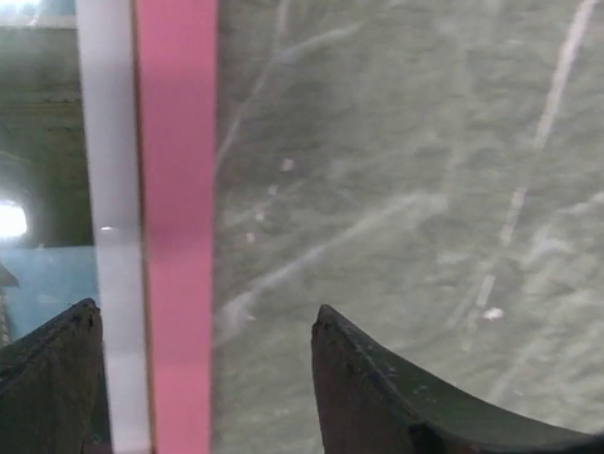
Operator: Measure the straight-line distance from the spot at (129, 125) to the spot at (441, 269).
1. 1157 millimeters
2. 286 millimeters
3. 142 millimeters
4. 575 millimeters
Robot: 3
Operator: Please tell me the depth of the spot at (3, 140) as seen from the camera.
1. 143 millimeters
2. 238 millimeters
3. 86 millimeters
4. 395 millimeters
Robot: 1
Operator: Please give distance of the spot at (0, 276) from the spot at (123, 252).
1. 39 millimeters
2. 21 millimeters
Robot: 1
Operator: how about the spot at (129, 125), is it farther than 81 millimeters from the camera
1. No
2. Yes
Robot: 2
